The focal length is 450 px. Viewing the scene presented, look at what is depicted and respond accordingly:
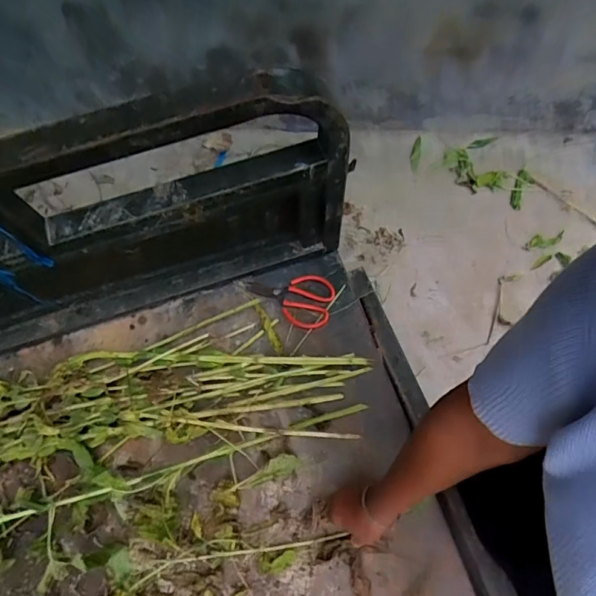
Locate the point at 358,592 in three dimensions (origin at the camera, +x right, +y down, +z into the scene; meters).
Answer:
(0.089, 0.432, 0.659)

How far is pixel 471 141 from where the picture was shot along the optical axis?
5.455ft

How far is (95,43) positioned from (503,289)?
4.657 feet

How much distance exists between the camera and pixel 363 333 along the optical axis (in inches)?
30.06

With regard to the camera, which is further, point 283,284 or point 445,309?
point 445,309

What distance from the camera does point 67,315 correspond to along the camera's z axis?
77.9cm

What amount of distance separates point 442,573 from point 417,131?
1407mm

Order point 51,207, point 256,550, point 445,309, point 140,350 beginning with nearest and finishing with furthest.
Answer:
point 256,550 → point 140,350 → point 445,309 → point 51,207

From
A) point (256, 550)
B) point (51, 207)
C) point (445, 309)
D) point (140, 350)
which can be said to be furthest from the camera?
point (51, 207)

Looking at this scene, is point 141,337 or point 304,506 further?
point 141,337

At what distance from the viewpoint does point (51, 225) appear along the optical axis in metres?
0.550

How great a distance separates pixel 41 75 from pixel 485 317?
157.7 centimetres

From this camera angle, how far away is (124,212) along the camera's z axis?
0.554 metres

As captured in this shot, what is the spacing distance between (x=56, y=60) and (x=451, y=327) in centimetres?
144.7

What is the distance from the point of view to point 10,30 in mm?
1291

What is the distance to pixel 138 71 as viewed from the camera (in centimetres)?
139.1

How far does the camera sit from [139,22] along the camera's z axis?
1210 millimetres

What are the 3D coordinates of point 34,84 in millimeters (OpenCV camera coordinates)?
(-848, -688, 1448)

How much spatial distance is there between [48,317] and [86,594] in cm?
43.8

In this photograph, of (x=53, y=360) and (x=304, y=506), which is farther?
(x=53, y=360)

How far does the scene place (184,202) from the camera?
55.3cm

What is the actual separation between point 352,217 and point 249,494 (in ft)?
3.276

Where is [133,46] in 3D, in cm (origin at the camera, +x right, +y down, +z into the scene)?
(-47.2, -72.2, 129.3)
